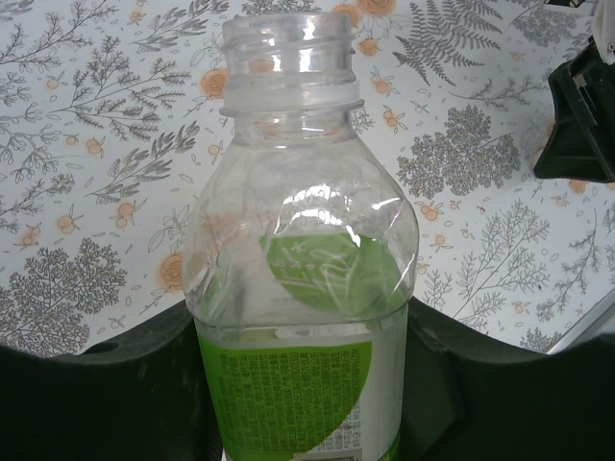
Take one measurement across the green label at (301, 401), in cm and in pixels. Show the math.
Real size ≈ 3.4 cm
Endpoints: (212, 398), (355, 403)
Size in the image = sqrt((355 - 212)^2 + (403 - 398)^2) = 143 px
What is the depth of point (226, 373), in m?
0.08
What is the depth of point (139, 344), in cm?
7.7
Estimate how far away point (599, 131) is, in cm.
28.3
